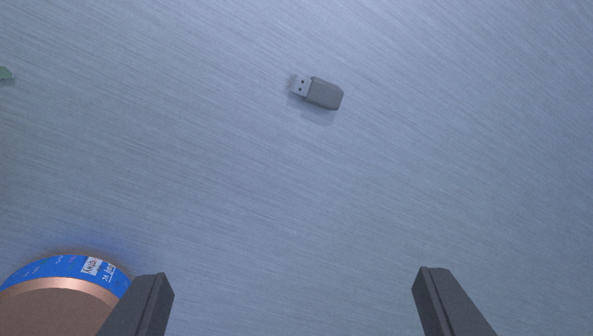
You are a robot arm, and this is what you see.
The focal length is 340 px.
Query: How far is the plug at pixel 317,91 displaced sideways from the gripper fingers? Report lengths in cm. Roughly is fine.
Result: My estimate is 2 cm to the right.
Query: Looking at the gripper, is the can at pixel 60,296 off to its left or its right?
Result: Confirmed: left.
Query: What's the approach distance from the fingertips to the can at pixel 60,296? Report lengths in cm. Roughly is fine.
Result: Estimated 4 cm.
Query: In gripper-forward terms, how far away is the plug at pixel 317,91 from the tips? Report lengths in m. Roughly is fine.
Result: About 0.15 m, forward only.
